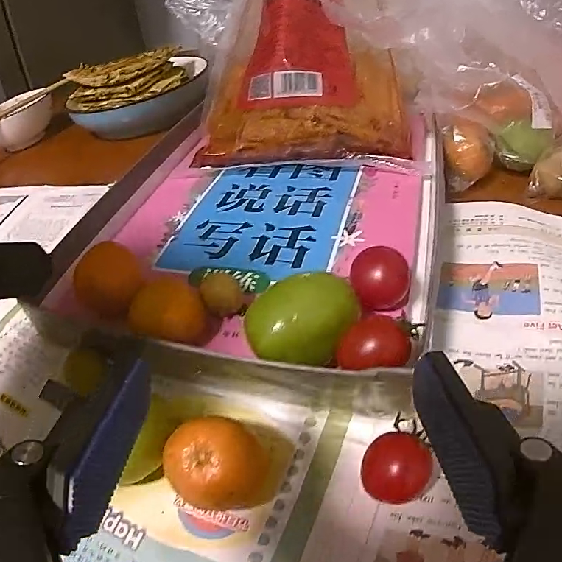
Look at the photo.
Q1. Which is it for the orange fruit at pixel (107, 276) to reach the red tomato at pixel (398, 462): farther from the camera, or closer to it?
A1. closer

Q2. Taking the red tomato at pixel (398, 462) as the starting point, is the green fruit at pixel (295, 322) up or down in the frame?
A2. up

Q3. In this wrist photo, which way must the orange fruit at pixel (107, 276) be shifted sideways to sit at the horizontal centre?
A3. right

Q4. Which way along the image's horizontal axis does the orange fruit at pixel (107, 276) need to go to meet the green fruit at pixel (295, 322)? Reply with left or right.
A4. right

Q5. Is the green fruit at pixel (295, 322) more than 2.5 cm wide? (yes/no)
A5. yes

Q6. Say whether the red tomato at pixel (398, 462) appears up or down from the orange fruit at pixel (107, 276) in the image.
A6. down

Q7. Across the image, toward the orange fruit at pixel (107, 276), which way does the red tomato at pixel (398, 462) need to go? Left or right?
A7. left

